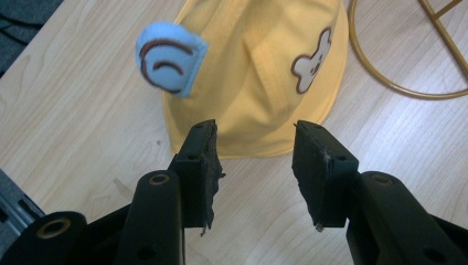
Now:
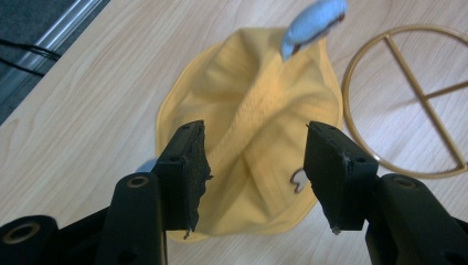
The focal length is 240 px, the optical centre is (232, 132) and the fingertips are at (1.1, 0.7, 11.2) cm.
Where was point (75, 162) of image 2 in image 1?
[85, 93]
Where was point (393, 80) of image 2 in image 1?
[402, 1]
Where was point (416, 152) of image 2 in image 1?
[426, 74]
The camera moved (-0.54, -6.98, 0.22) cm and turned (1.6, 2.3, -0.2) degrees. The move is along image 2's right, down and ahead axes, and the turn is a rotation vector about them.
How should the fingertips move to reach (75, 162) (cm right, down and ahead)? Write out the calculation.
Same point in image 1: (85, 93)
Lens distortion: small
Without the rotation = (85, 93) rotated by (-1.6, -2.3, 0.2) degrees = (72, 98)
Disparity in y = 98 - 162 = -64 px
Pixels from centre = 98 - 132 = -34 px
Depth = (focal length × move down - pixels from centre × move ahead) / disparity = (240 × (-6.98) - (-34) × 0.22) / (-64) = (-1675.2 - (-7.48)) / (-64) = -1667.72 / (-64) = 26.1 cm
Right of the camera ≈ -17.3 cm
Down from the camera ≈ 3.4 cm
Offset = (right, down, depth) - fingertips = (-17.3, 3.4, 26.1) - (1.1, 0.7, 11.2) = (-18.4, 2.7, 14.9) cm
Between the fingers? no
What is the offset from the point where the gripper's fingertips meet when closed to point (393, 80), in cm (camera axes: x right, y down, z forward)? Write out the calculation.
Same point in image 1: (402, 1)
Lens distortion: small
Without the rotation = (402, 1) rotated by (-1.6, -2.3, 0.2) degrees = (386, 13)
Disparity in y = 13 - 80 = -67 px
Pixels from centre = 13 - 132 = -119 px
Depth = (focal length × move down - pixels from centre × move ahead) / disparity = (240 × (-6.98) - (-119) × 0.22) / (-67) = (-1675.2 - (-26.18)) / (-67) = -1649.02 / (-67) = 24.6 cm
Right of the camera ≈ 16.7 cm
Down from the camera ≈ -5.4 cm
Offset = (right, down, depth) - fingertips = (16.7, -5.4, 24.6) - (1.1, 0.7, 11.2) = (15.6, -6.1, 13.4) cm
Between the fingers? no
